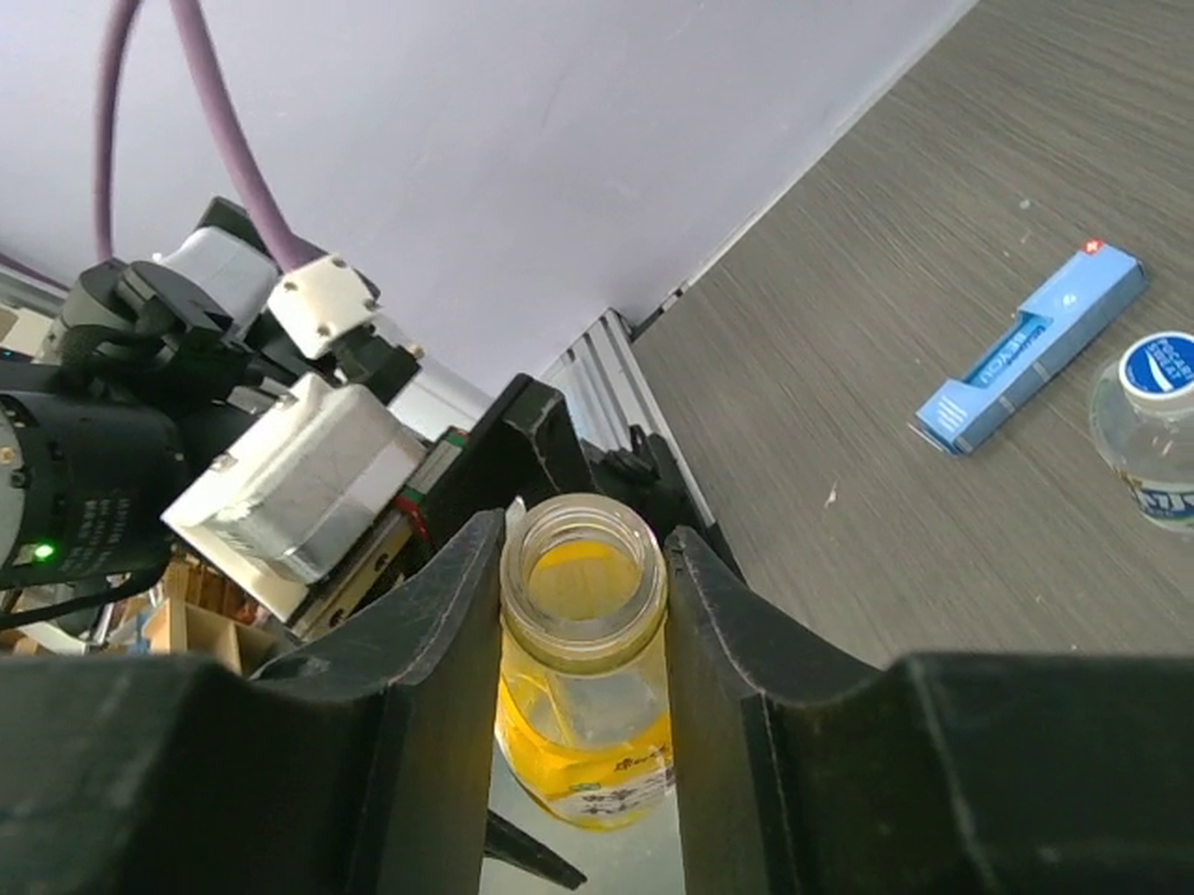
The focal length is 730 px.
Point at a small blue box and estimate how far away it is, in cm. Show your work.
Position in the image: (1101, 280)
Edge pixels: (1011, 327), (1055, 373)
Apparent size = √((1055 - 1011)² + (373 - 327)²) = 64 px
Real size ≈ 4.5 cm
Depth = focal length · real size / apparent size = 730 · 4.5 / 64 = 51.3 cm
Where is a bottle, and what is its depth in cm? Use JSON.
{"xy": [583, 728], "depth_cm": 16.5}
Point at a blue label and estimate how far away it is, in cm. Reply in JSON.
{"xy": [1159, 364], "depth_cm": 28.1}
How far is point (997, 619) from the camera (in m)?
0.468
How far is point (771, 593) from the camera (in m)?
0.591
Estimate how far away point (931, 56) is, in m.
0.680
